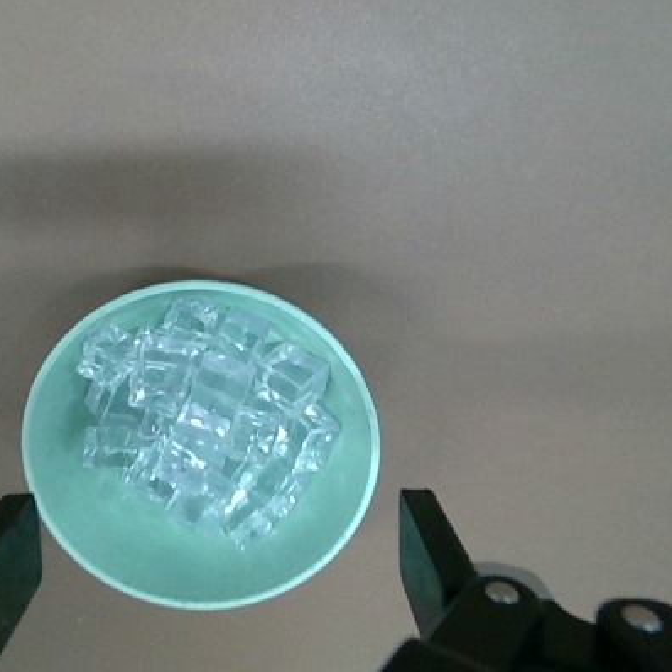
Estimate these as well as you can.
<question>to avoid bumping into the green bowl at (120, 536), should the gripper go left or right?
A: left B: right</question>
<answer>B</answer>
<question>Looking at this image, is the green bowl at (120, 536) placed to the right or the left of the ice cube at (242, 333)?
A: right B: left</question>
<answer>B</answer>
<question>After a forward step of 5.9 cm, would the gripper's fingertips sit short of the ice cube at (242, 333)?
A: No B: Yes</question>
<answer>B</answer>
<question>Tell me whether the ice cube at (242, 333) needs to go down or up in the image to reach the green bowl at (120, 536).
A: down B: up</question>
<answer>A</answer>
